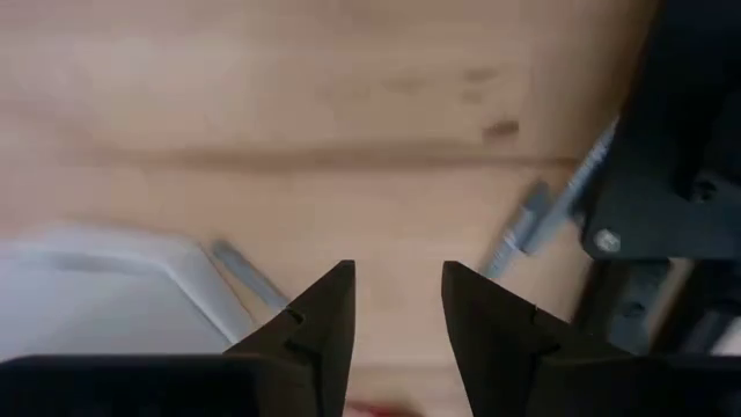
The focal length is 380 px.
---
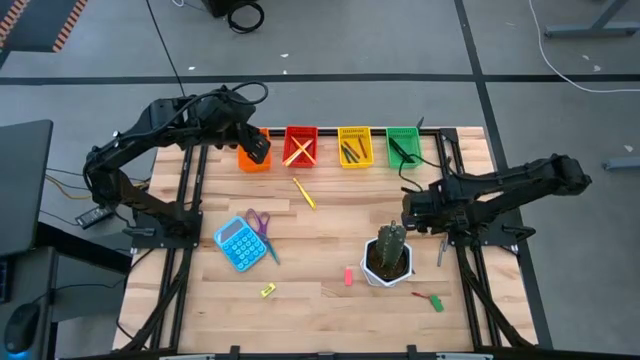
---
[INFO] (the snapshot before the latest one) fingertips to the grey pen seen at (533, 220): 93 mm
